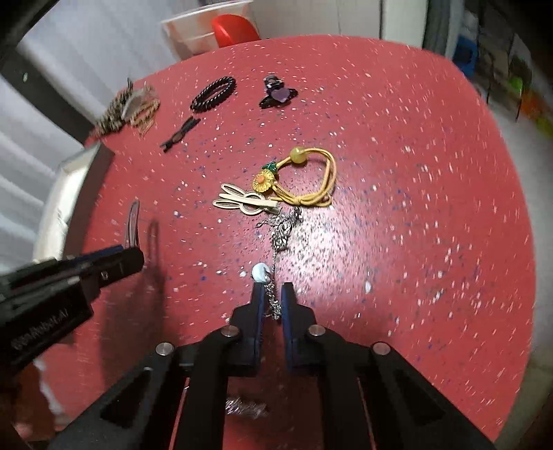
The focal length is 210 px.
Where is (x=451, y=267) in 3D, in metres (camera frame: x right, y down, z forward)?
(0.134, 0.023, 0.113)

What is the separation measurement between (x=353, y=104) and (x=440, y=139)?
0.311 ft

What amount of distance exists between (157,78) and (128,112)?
137 millimetres

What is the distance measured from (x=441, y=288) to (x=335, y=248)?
8.7 centimetres

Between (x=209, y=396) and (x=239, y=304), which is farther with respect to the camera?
(x=239, y=304)

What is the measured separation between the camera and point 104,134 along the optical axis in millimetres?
280

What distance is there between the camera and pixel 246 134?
18.5cm

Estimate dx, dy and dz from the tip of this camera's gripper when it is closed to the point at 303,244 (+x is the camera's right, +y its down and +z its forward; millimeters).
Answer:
(22, -32, 15)

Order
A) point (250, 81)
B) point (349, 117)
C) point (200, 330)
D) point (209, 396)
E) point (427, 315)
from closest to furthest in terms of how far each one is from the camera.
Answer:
point (209, 396)
point (427, 315)
point (200, 330)
point (349, 117)
point (250, 81)

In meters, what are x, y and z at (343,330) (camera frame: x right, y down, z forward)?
(0.047, 0.060, 0.123)

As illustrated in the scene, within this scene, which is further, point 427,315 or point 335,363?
point 427,315

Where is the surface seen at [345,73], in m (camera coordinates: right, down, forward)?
(0.091, -0.196, 0.188)

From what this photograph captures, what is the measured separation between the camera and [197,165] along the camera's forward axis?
0.617 ft

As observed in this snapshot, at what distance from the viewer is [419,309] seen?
11.3 centimetres

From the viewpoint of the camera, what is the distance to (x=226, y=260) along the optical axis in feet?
0.506

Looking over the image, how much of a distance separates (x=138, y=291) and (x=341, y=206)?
18.8cm

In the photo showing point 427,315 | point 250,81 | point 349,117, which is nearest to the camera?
point 427,315

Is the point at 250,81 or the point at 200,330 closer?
the point at 200,330

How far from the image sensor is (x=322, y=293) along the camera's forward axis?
0.435ft

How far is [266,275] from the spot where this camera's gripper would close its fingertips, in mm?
16

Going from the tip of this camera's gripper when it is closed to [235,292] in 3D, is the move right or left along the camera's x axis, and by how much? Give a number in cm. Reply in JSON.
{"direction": "left", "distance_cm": 2.5}

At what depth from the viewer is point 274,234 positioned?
150 millimetres

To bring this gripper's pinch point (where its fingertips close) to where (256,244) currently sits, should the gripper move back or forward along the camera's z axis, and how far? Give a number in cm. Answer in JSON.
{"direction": "forward", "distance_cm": 2.3}

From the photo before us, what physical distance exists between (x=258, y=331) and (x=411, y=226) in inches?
4.96

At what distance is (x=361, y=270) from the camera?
0.429ft

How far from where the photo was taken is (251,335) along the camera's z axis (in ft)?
0.257

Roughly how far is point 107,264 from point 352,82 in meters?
0.281
